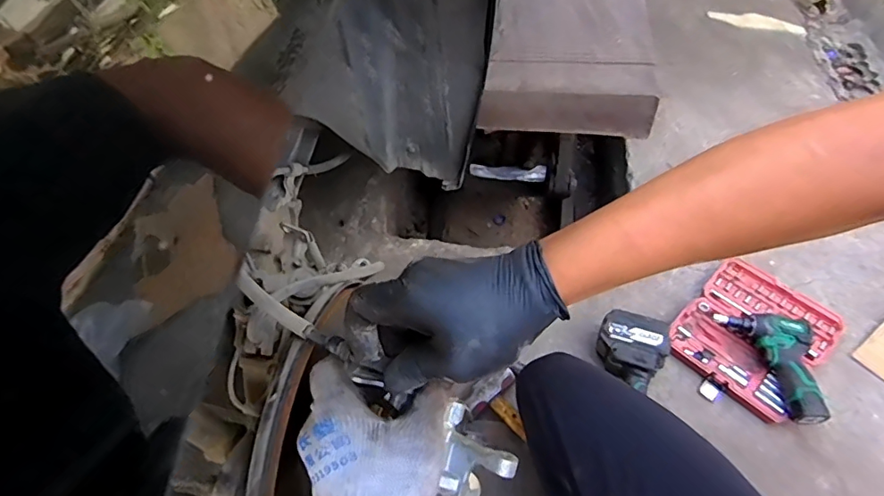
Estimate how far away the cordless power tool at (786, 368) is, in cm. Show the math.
Edges: (746, 315), (827, 420)
Real size across the view: about 25.3 cm
Size in the image = sqrt((827 - 746)^2 + (420 - 315)^2) = 133 px
Focal length: about 510 px
Depth = focal length * real size / size in the image = 510 * 25.3 / 133 = 97.0 cm
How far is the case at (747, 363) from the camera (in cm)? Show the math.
Edges: (705, 283), (823, 362)
Real size across the view: about 29.2 cm
Size in the image = sqrt((823 - 705)^2 + (362 - 283)^2) = 142 px
Depth = focal length * real size / size in the image = 510 * 29.2 / 142 = 104.9 cm
